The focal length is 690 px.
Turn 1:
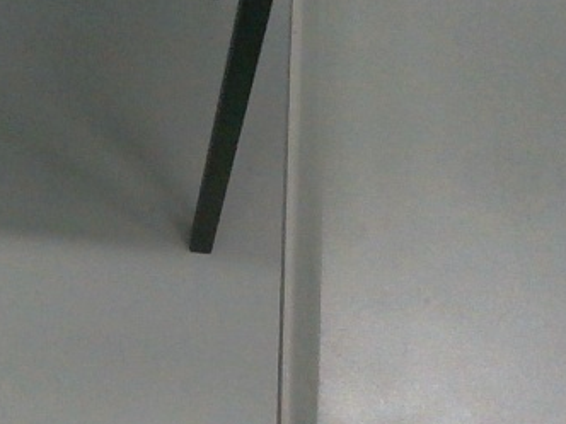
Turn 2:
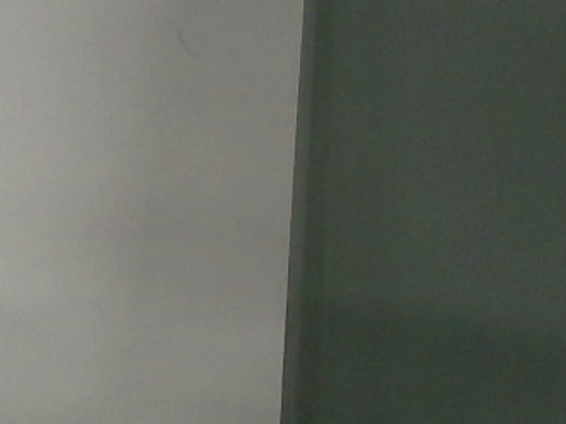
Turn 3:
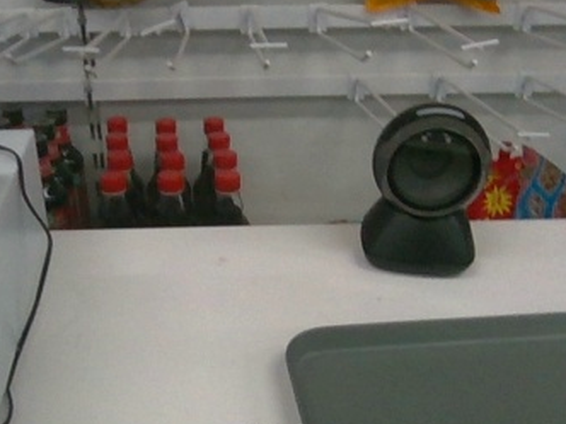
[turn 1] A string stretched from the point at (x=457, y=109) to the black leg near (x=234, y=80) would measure 75.7 cm.
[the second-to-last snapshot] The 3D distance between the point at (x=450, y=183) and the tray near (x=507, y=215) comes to 1.2 cm.
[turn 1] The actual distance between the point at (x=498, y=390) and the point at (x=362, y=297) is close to 2.6 cm.
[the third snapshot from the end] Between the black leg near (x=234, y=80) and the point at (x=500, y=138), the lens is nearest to the point at (x=500, y=138).
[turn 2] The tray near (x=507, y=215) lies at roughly 12.9 cm from the camera.
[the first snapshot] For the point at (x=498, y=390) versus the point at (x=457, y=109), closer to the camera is the point at (x=498, y=390).
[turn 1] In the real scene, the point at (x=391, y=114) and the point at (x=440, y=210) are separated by 2.3 cm, point to point.
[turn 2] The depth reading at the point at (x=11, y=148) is 23.5 cm.
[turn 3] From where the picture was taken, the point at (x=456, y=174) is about 57.3 cm away.
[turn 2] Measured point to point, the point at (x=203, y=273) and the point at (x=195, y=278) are 0.3 cm apart.
